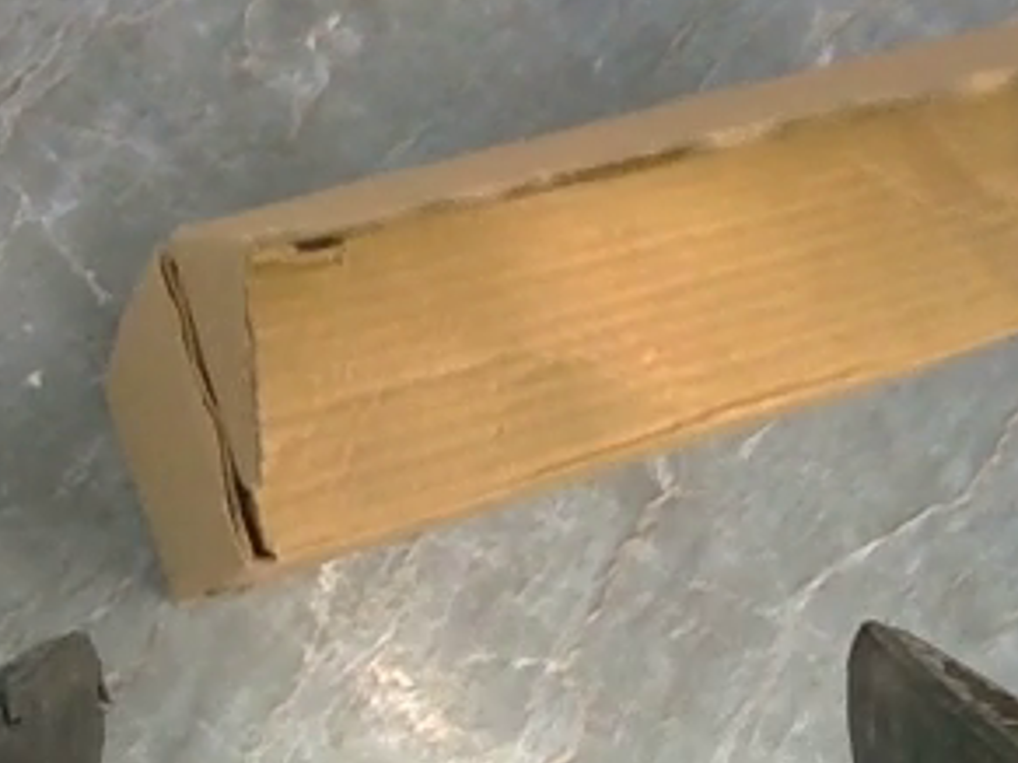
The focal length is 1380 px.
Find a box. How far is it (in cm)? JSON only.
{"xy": [379, 358], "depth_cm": 22.0}
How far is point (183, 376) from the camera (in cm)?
22.7
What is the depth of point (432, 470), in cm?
22.3
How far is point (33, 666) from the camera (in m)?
0.131
